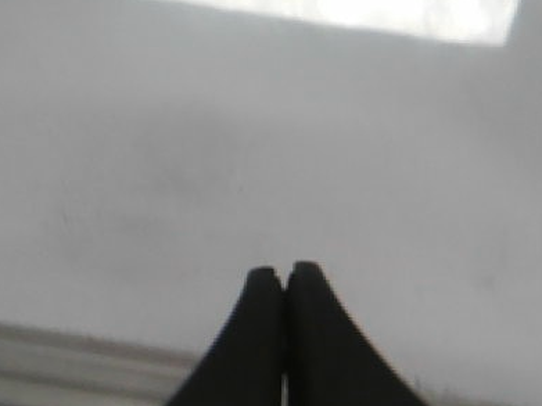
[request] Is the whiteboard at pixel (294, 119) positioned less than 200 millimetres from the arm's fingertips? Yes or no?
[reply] yes
